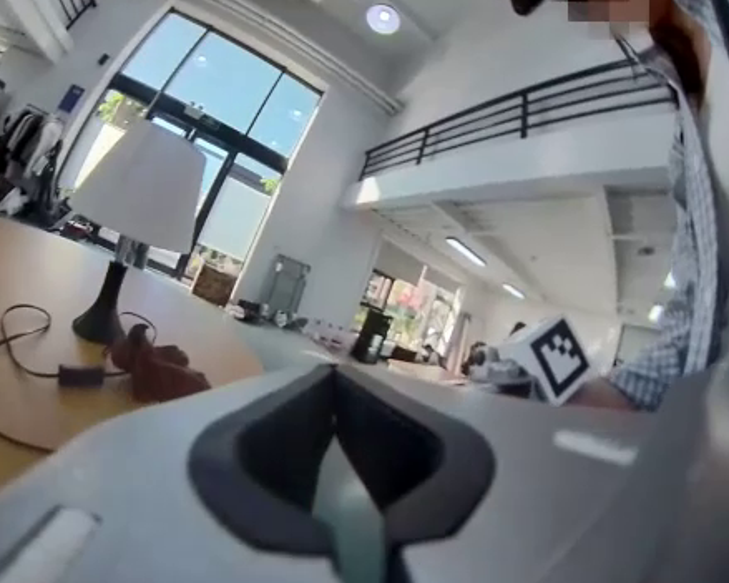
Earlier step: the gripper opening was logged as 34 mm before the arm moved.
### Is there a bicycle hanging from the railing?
No, there is no bicycle hanging from the railing.

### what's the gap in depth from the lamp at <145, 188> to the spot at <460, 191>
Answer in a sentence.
Measured from the camera, the spot at <460, 191> sits behind the lamp at <145, 188> by 2.20 metres.

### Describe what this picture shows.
A wide-angle view from a gripper shows a bright, high-ceilinged room with a lamp on a round wooden table, tall windows, a railed upper level, and a person in a checked shirt at the right.

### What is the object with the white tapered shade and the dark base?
It is a table lamp.

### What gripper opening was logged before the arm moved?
The logged gripper opening was 34 mm.

